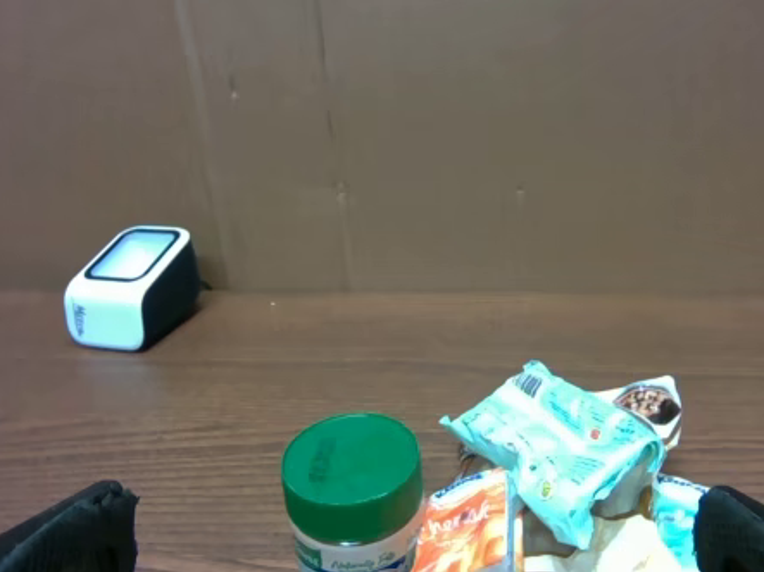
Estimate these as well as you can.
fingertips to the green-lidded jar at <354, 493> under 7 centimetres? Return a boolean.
False

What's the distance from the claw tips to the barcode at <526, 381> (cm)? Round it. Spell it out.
Twenty-five centimetres

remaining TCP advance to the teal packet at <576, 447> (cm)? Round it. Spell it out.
Sixteen centimetres

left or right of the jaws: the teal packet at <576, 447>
Right

